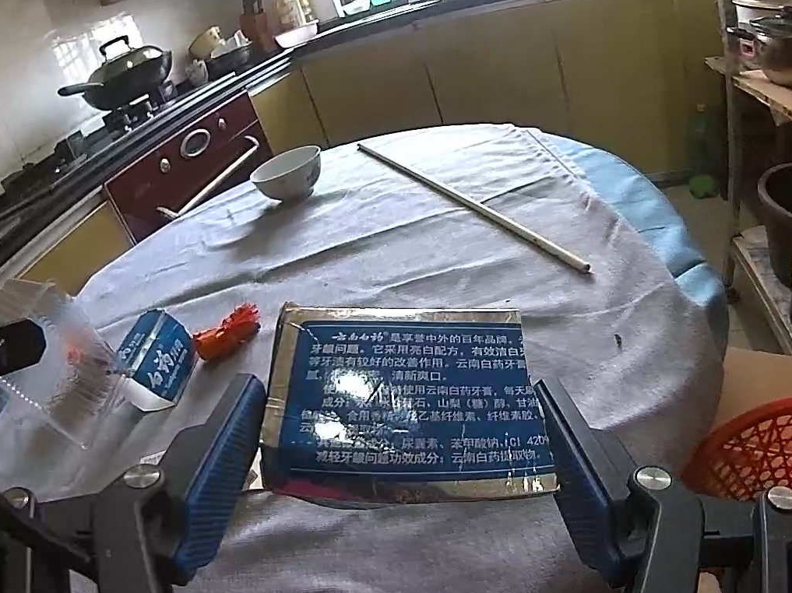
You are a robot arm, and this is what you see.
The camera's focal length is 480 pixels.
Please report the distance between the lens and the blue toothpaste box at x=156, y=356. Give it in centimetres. 40.1 cm.
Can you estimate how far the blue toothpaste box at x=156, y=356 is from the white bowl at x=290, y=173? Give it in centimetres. Close to 34.9 cm.
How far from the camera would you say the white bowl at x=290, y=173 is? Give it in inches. Depth: 26.4 in.
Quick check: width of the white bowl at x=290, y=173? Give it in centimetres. Close to 9.8 cm.
